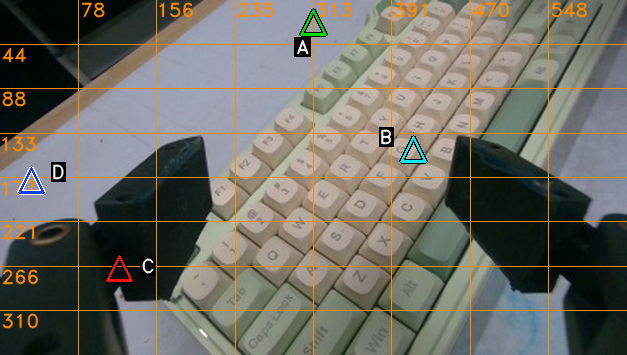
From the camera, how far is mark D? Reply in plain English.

Mark D lies at roughly 0.283 meters from the camera.

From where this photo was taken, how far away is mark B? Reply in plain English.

In this image, the depth of mark B is roughly 0.162 meters.

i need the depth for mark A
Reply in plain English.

The camera's distance to mark A comes out to 0.323 meters.

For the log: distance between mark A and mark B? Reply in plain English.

The distance from mark A to mark B is 0.220 meters.

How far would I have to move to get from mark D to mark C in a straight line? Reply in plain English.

The direct distance between mark D and mark C works out to 0.298 meters.

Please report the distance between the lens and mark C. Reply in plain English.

The range from the camera to mark C is 0.071 meters.

